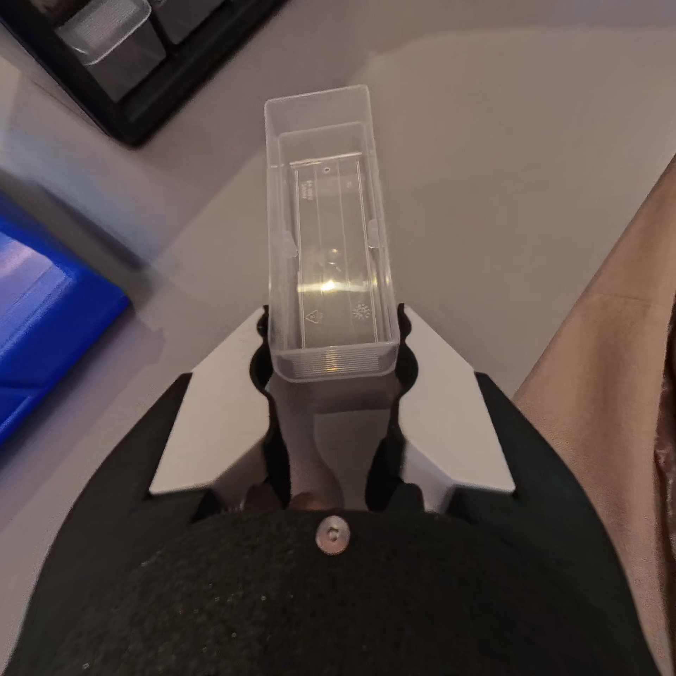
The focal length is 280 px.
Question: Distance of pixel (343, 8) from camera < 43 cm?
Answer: yes

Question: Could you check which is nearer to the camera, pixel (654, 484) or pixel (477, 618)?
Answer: pixel (477, 618)

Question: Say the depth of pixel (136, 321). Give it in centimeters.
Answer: about 17.5 cm

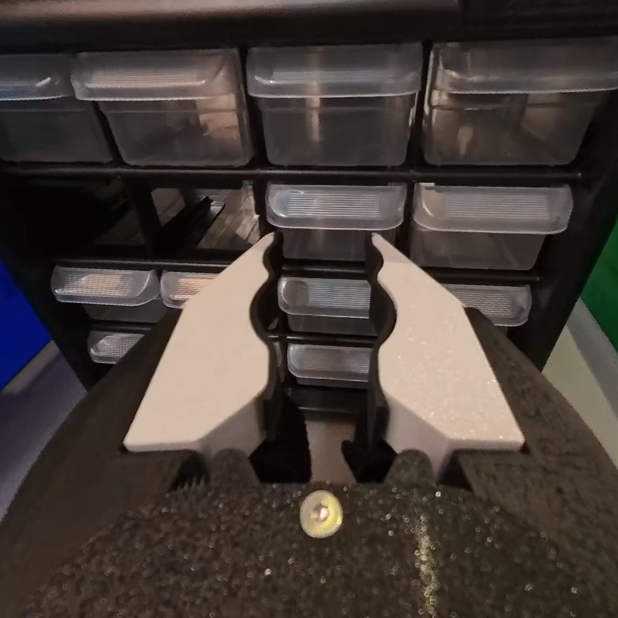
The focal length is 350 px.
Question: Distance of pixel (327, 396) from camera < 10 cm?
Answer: no

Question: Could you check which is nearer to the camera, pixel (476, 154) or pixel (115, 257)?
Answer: pixel (476, 154)

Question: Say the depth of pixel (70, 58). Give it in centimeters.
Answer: about 11.6 cm

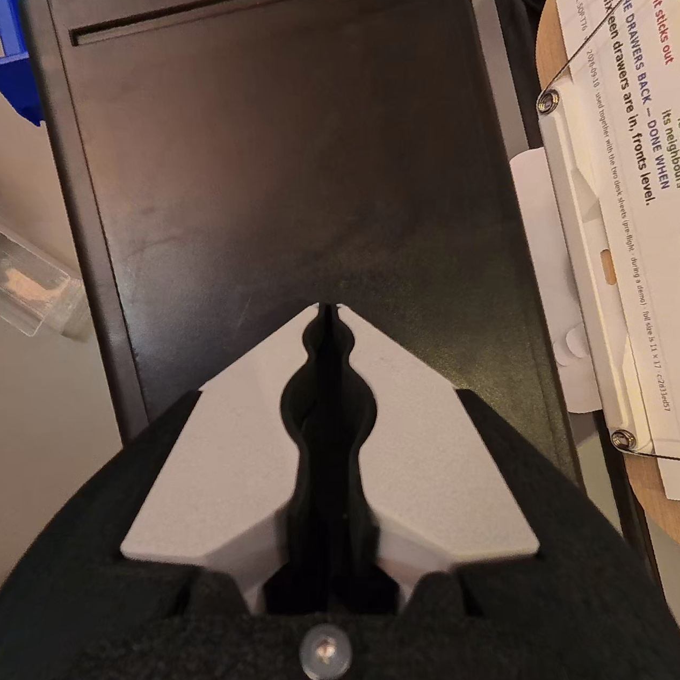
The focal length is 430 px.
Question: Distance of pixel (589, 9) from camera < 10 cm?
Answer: no

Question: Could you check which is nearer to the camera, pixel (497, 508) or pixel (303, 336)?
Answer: pixel (497, 508)

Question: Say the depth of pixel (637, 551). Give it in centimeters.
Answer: about 36.9 cm

